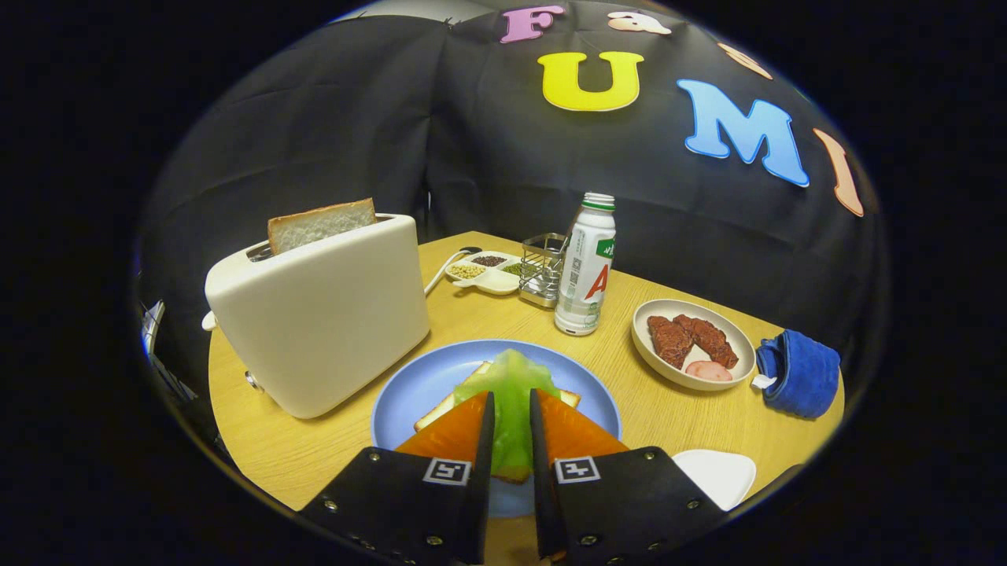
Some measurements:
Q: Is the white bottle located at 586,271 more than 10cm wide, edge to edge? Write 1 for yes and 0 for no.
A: 0
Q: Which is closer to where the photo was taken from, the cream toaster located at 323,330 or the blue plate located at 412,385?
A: cream toaster
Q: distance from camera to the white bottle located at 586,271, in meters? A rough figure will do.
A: 0.29
